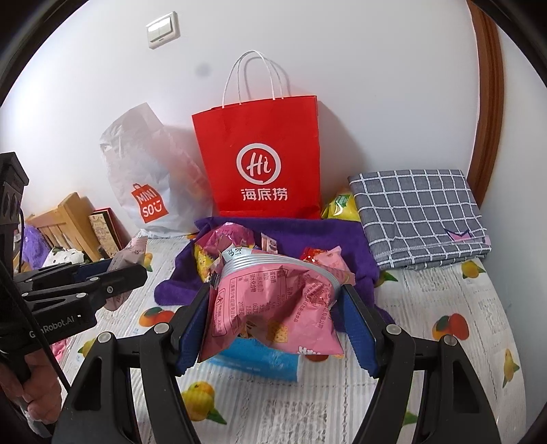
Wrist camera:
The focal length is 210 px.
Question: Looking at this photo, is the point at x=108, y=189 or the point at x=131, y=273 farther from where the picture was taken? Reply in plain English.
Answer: the point at x=108, y=189

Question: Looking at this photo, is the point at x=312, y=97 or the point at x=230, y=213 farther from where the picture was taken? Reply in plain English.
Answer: the point at x=230, y=213

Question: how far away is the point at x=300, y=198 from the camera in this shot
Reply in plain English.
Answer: It's about 40.3 cm away.

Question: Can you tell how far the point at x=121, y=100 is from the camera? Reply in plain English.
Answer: Roughly 37.7 cm.

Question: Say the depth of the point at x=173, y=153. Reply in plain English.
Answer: 38.2 cm, roughly.

